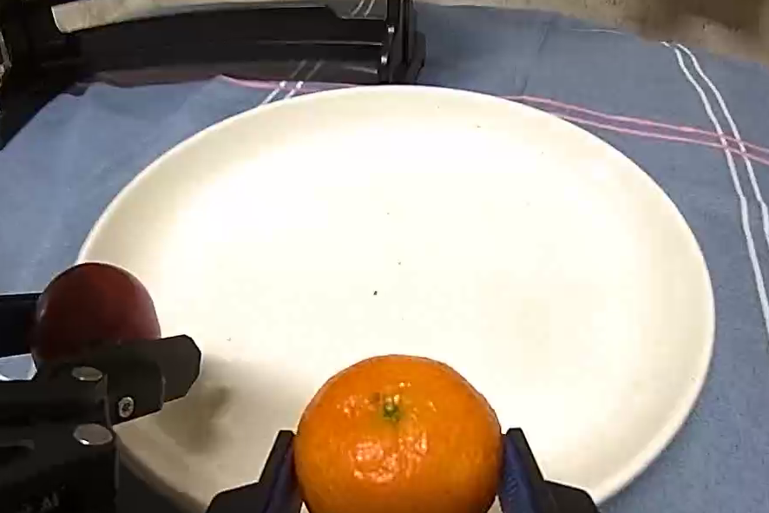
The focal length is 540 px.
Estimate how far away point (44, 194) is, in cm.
27.6
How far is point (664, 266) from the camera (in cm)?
20.0
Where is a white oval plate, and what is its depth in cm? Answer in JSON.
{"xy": [317, 233], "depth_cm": 24.0}
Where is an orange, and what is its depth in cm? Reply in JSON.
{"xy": [399, 445], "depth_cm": 9.7}
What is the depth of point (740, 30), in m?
0.723
